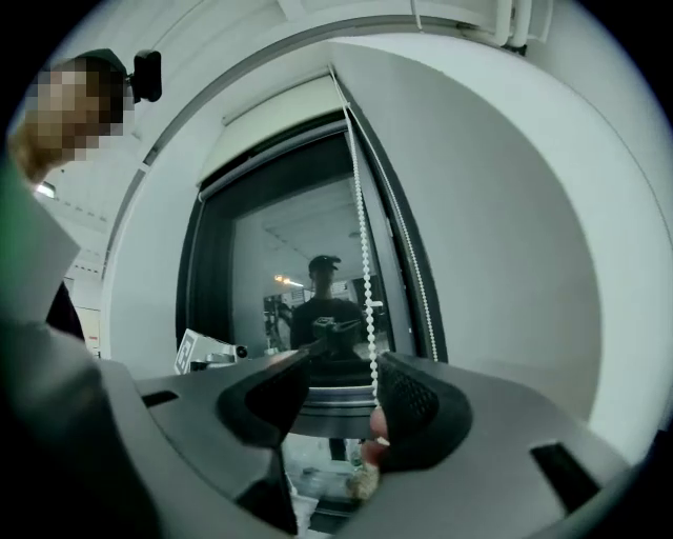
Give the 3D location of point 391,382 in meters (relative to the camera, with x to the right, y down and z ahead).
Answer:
(0.029, 0.062, 0.076)

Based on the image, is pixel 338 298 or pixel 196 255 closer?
pixel 338 298

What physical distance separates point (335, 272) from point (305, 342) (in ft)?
0.59

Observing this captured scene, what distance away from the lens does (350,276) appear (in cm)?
35.6

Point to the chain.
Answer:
(368,306)

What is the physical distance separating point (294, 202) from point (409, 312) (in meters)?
0.41

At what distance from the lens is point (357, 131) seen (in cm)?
42.4

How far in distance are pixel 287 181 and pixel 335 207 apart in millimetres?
213

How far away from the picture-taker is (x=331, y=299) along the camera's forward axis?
0.35m

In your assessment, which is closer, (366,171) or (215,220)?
(366,171)

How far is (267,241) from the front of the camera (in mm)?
432

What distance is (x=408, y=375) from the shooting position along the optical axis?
0.06 metres

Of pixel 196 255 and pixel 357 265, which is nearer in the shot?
pixel 357 265

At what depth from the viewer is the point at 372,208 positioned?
34.4cm

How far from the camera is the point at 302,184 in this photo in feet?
1.45

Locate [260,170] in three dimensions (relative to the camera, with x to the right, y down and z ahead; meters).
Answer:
(-0.302, -0.387, 0.511)

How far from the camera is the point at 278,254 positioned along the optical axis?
415mm

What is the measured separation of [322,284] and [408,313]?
0.649ft
